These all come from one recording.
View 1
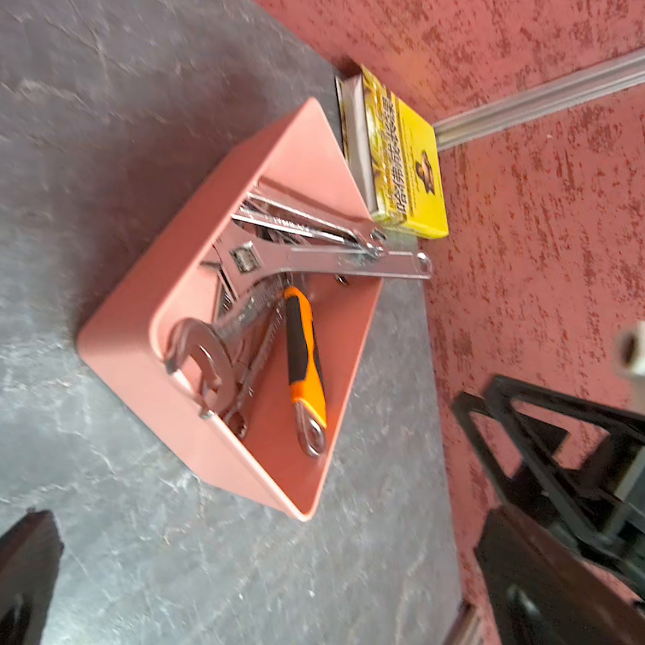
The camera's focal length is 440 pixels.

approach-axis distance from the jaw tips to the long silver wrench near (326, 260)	10.6 inches
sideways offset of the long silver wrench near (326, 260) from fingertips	right by 1.8 inches
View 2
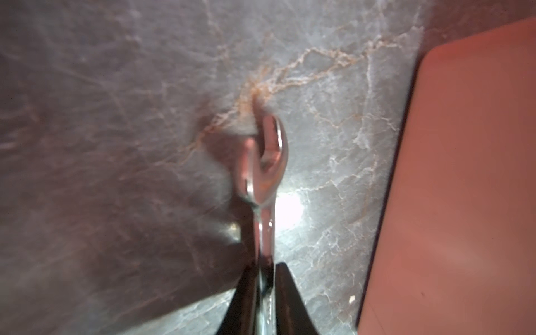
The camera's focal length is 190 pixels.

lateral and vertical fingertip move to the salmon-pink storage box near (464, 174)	right by 3.3 inches, up by 1.9 inches
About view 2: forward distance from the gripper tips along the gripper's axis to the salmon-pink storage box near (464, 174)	0.3 inches
